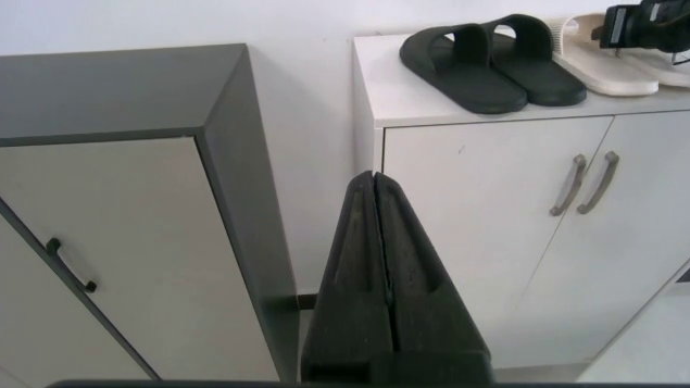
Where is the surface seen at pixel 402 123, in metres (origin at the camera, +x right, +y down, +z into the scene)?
(0.058, -0.072, 0.369)

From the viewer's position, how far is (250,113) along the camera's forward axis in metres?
0.576

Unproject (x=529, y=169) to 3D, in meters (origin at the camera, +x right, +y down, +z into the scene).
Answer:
(0.216, -0.029, 0.420)

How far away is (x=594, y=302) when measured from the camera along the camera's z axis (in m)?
0.631

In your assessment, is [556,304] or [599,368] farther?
[599,368]

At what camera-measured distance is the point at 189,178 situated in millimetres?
393

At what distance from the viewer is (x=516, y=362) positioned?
78.4 cm

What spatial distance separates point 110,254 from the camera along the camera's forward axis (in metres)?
0.473

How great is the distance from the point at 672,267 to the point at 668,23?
41.2cm

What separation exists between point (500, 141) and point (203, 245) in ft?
1.243

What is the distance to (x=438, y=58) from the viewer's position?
1.485ft

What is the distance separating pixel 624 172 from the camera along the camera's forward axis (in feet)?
1.428

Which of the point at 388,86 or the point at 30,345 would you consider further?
the point at 30,345

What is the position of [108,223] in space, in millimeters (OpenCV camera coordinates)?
(-291, 36, 435)

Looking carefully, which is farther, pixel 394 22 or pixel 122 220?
pixel 394 22

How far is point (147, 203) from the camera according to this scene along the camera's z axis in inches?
16.39

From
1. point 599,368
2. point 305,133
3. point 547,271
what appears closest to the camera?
point 547,271

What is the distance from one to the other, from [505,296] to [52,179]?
25.69 inches

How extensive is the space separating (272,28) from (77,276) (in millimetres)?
467

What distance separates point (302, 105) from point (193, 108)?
294 mm

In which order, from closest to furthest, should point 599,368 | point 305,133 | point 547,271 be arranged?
point 547,271
point 305,133
point 599,368

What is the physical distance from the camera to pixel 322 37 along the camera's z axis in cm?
58.7

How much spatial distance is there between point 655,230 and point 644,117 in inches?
8.69
